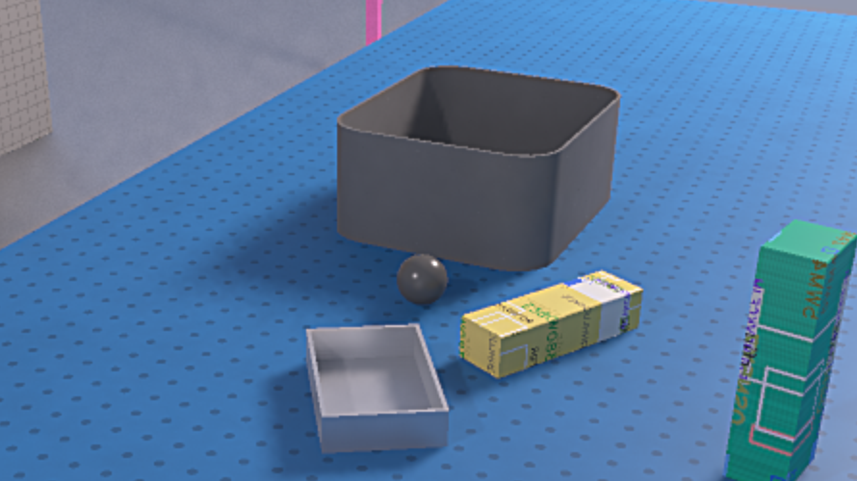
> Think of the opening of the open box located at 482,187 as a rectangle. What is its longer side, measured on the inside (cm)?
Approximately 23.4 cm.
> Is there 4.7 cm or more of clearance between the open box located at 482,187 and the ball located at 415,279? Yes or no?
Yes.
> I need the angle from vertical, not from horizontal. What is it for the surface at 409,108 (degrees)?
Approximately 0 deg.
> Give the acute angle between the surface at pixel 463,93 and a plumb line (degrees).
Approximately 0 deg.
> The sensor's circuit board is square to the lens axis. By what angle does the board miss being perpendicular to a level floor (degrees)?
Approximately 22 deg.
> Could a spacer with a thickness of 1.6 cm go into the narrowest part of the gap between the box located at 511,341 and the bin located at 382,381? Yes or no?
Yes.
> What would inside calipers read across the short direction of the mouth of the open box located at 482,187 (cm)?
Approximately 19.8 cm.
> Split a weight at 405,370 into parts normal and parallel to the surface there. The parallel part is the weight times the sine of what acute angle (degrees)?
Approximately 1 deg.
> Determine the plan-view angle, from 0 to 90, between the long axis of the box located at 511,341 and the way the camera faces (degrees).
Approximately 50 deg.
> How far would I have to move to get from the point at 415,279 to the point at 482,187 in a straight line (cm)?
Approximately 11.6 cm.
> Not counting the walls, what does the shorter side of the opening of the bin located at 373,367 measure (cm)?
Approximately 7.5 cm.
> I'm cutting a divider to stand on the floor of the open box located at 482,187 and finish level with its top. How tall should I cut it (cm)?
Approximately 9.8 cm.
